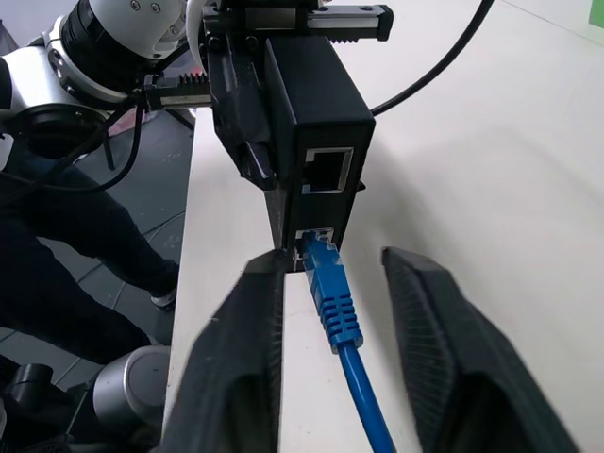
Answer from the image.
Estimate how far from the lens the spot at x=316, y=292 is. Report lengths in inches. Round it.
About 4 inches.
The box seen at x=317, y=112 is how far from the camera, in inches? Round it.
About 4 inches.
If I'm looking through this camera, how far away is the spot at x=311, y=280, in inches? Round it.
About 5 inches.
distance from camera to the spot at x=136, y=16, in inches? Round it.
About 8 inches.
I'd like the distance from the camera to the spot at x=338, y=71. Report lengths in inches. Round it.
About 4 inches.
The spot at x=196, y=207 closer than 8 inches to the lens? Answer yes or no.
No.
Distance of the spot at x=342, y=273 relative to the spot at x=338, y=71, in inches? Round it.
About 2 inches.
